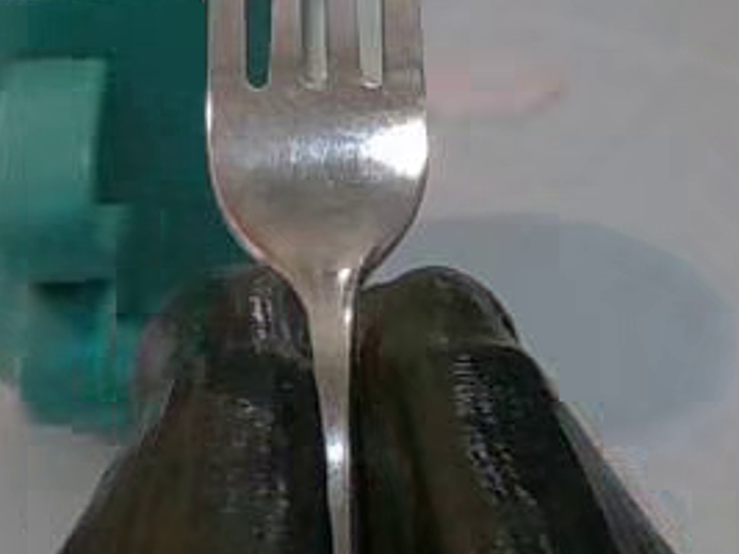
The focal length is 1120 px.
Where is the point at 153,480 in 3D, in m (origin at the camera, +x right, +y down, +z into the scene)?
(-0.013, 0.012, 0.067)

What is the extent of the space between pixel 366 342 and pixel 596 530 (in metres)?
0.028

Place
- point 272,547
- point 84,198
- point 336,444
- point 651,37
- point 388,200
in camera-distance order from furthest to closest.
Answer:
1. point 651,37
2. point 84,198
3. point 388,200
4. point 336,444
5. point 272,547

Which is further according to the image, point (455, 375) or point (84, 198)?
point (84, 198)

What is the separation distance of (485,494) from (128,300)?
0.355 ft

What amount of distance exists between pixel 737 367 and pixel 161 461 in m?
0.173

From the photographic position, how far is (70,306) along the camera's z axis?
0.159 m

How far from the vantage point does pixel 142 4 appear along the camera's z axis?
14.9 cm

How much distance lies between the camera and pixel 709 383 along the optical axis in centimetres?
21.7

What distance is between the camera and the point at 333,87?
0.396ft

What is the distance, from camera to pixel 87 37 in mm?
150

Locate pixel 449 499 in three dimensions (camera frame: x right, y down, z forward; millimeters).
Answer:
(4, 13, 67)

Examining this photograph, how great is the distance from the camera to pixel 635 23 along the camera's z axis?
36.1 cm

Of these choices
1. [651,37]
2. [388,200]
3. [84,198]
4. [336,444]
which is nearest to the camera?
[336,444]

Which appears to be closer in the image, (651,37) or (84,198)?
(84,198)

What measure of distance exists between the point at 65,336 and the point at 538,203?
0.143 metres

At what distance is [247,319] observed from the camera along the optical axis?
0.281ft

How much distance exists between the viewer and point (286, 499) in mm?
66

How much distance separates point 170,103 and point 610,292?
117mm

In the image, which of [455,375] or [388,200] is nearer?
[455,375]

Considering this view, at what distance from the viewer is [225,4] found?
0.424 ft

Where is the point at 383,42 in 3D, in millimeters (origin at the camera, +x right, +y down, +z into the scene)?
(1, -25, 123)
